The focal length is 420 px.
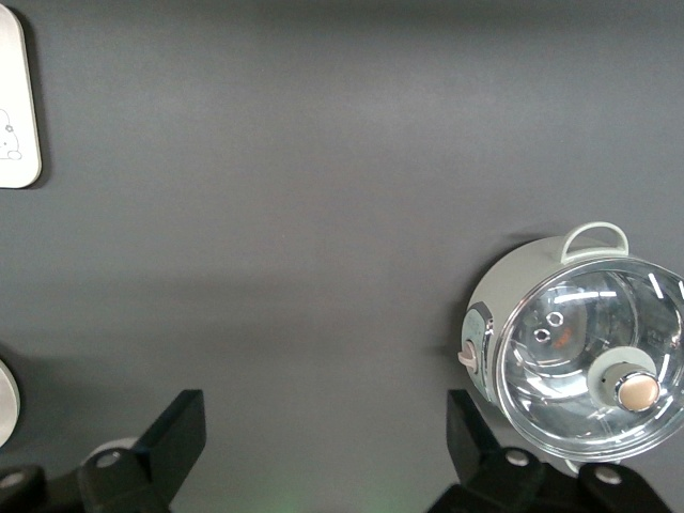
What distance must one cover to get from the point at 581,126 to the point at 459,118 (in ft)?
0.514

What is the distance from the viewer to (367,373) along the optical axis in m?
0.597

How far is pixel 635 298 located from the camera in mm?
472

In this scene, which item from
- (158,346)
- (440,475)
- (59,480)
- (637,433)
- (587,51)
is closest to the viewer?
(59,480)

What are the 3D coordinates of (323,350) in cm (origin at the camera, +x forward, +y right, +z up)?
(59.0, -3.1, -13.1)

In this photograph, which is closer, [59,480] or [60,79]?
[59,480]

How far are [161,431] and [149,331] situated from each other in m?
0.519

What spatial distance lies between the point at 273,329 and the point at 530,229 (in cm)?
37.7

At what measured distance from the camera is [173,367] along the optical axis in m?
0.599

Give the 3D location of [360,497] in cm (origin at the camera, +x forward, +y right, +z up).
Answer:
(64.4, 2.5, -37.5)

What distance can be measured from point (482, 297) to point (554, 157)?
0.670 ft

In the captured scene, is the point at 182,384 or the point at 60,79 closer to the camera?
the point at 60,79

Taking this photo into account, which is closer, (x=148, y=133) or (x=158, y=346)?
(x=148, y=133)

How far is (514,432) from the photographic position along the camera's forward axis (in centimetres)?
61.8

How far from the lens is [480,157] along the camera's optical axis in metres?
0.529

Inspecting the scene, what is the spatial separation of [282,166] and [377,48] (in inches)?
7.30

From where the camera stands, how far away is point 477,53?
1.648 feet

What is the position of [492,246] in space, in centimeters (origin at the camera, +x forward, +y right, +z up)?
(55.4, 19.8, 1.6)

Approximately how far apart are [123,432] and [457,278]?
0.548 metres

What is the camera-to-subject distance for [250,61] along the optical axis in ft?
1.664

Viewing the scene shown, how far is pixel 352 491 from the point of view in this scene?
641mm

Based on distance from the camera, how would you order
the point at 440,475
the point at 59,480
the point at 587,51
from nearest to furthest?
the point at 59,480, the point at 587,51, the point at 440,475

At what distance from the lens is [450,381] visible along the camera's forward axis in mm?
599
